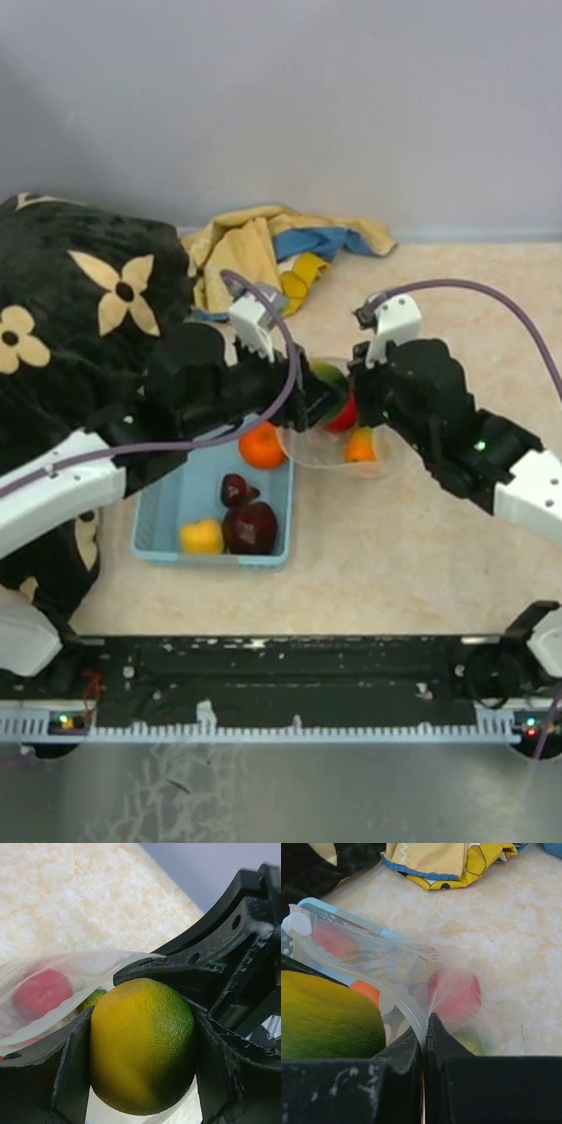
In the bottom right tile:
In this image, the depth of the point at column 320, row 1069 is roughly 3.4 centimeters.
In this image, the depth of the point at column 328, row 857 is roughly 40.4 centimeters.
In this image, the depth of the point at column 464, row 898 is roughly 42.0 centimeters.
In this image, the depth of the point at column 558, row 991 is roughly 34.5 centimeters.
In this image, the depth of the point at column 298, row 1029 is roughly 8.6 centimeters.
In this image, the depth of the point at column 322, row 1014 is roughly 9.2 centimeters.
